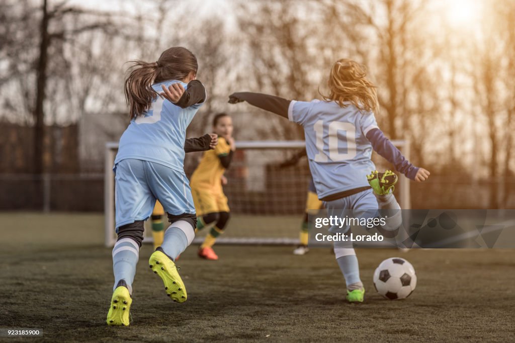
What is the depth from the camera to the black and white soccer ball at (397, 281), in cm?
826.6
